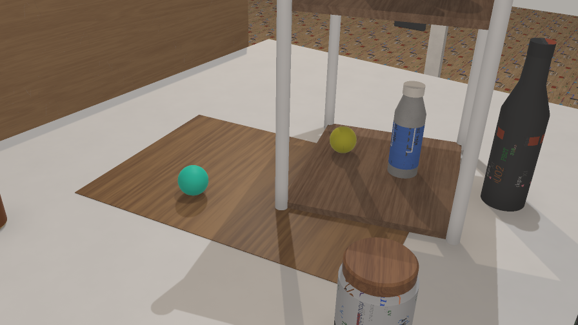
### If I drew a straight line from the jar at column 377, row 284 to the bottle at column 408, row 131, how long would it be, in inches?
Approximately 14.3 inches.

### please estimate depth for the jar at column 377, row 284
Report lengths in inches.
17.0 inches or so.

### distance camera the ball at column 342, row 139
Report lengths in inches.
Close to 32.6 inches.

